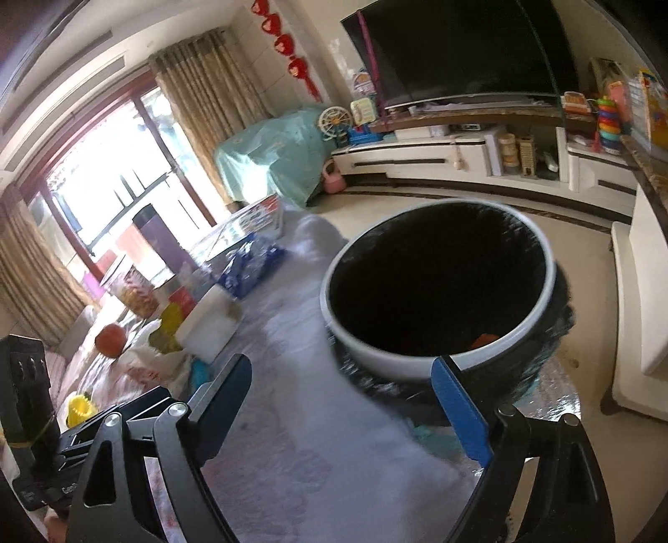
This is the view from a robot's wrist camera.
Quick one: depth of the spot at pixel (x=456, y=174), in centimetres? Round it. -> 111 cm
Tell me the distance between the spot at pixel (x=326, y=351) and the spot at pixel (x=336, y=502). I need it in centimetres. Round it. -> 12 cm
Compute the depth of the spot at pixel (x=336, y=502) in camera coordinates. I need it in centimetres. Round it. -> 12 cm
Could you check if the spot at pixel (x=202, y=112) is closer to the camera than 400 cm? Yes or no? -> yes
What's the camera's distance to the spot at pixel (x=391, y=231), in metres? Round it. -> 0.27 m
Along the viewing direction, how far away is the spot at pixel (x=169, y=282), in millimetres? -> 273 mm
